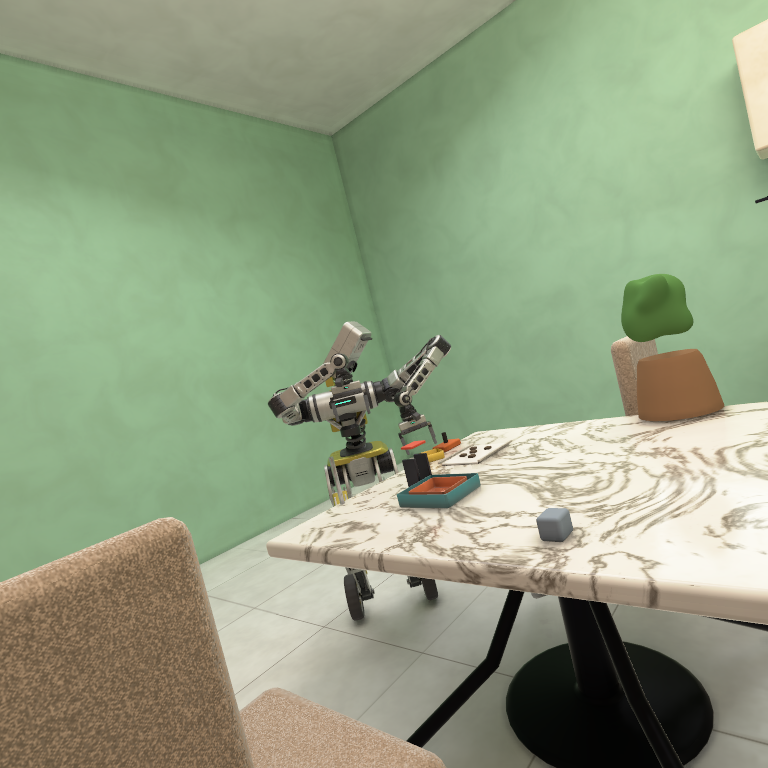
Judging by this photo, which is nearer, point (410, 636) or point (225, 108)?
point (410, 636)

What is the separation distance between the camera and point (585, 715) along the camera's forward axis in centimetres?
143.5

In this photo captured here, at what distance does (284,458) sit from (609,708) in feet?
11.362

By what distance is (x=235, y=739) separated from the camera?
0.791 metres

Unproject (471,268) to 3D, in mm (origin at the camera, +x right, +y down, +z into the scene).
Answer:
(852, -1125, 4845)

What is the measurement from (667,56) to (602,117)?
526 mm

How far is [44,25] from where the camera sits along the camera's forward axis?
10.543 ft

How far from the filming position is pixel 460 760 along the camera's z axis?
1.426 metres

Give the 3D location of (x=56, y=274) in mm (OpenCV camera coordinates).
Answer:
(-2232, -746, 3390)

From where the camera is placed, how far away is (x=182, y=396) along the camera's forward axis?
12.821 ft

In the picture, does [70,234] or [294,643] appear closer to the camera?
[294,643]

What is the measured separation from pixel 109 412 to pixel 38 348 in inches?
23.49

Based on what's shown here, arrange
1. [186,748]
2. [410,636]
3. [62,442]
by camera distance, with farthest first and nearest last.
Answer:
[62,442]
[410,636]
[186,748]

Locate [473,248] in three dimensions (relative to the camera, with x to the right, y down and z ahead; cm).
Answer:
(86.2, -130.5, 479.1)

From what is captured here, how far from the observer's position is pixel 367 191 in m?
5.476

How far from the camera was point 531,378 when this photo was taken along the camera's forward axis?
4.666m

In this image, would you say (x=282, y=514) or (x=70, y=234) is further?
(x=282, y=514)

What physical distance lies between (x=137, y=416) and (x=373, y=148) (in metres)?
3.641

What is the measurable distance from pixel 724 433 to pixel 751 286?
278.4 cm

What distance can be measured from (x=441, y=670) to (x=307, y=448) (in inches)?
120.69

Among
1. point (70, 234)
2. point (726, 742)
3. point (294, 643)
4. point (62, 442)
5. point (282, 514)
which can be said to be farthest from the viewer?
point (282, 514)

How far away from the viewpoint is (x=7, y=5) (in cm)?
300.5

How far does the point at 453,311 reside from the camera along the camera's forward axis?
506.9cm
